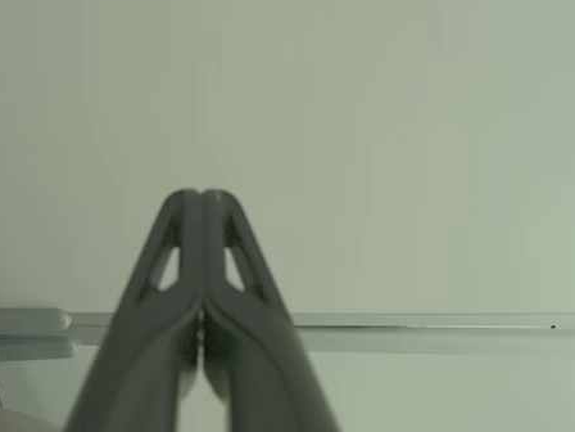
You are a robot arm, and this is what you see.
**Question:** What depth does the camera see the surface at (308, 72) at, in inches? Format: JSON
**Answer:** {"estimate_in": 26.9}

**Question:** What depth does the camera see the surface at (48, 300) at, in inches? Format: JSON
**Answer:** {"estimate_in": 34.5}

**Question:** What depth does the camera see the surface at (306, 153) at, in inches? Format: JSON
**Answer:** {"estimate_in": 29.5}

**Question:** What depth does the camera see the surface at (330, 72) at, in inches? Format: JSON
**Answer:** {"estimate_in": 27.0}

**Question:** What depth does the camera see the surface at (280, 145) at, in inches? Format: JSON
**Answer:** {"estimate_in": 29.1}

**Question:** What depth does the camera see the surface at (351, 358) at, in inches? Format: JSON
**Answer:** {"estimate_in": 38.9}

